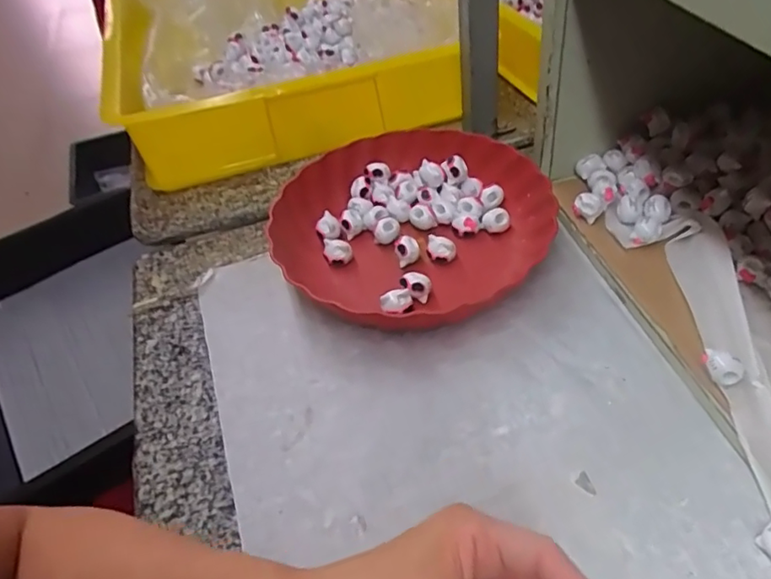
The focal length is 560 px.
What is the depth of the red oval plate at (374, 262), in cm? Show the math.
Edges: (266, 229), (558, 229)
Physical span ≈ 26.6 cm
Apparent span = 558 - 266 = 292 px
Distance = focal length · physical span / apparent span = 560 · 26.6 / 292 = 51.0 cm
